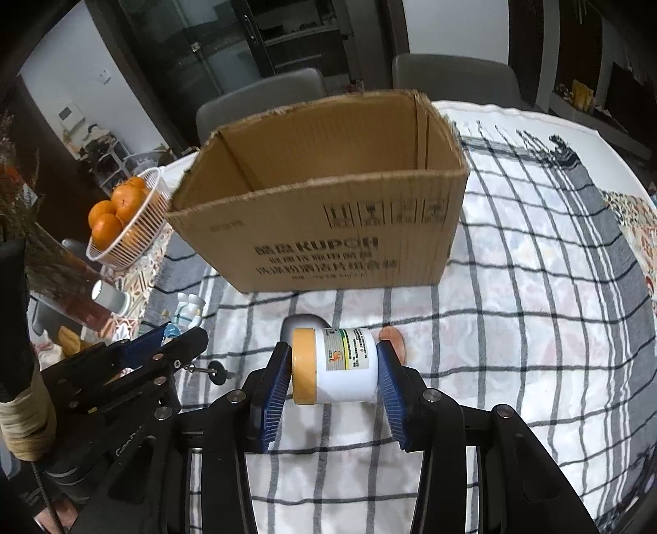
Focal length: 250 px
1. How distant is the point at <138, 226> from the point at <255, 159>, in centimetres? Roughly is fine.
28 cm
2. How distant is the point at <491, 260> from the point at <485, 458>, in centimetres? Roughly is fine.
25 cm
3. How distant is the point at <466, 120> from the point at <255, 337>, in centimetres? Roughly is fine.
55 cm
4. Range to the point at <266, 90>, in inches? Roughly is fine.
18 in
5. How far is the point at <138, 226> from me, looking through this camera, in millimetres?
361 mm
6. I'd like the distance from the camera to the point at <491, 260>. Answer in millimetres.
248 mm
